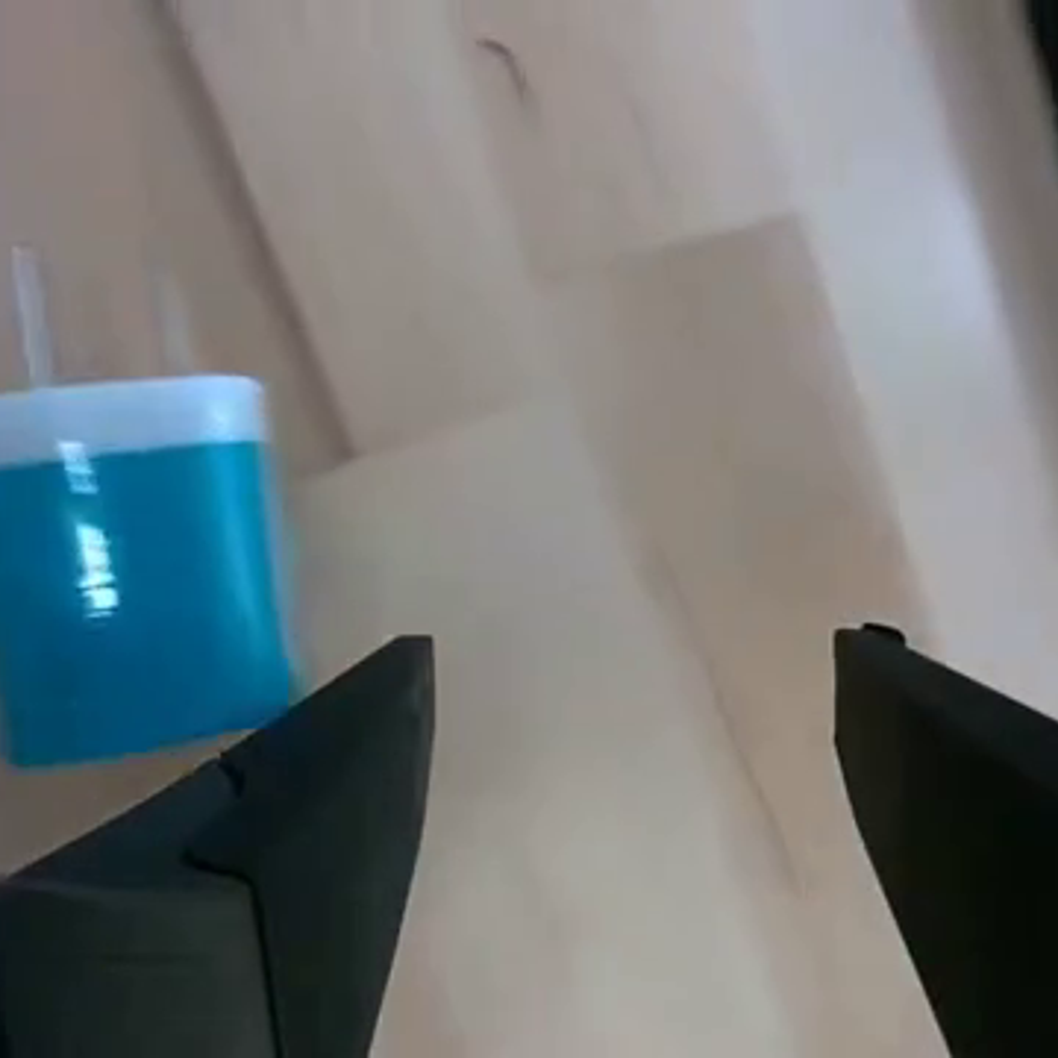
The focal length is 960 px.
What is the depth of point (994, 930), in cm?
7.5
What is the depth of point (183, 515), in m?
0.092
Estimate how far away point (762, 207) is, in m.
0.146
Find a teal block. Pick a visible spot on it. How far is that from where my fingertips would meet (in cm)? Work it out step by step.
Where the fingertips would meet: pixel (657, 687), depth ≈ 10.9 cm
Teal block: pixel (113, 601), depth ≈ 9.0 cm
Ahead = object depth - fingertip depth = 9.0 - 10.9 = -1.9 cm
Right of the fingertips ≈ -5.3 cm
Down from the fingertips ≈ -1.1 cm
Straight-line distance = √(ahead² + right² + down²) = √((-1.9)² + (-5.3)² + (-1.1)²) = 5.7 cm
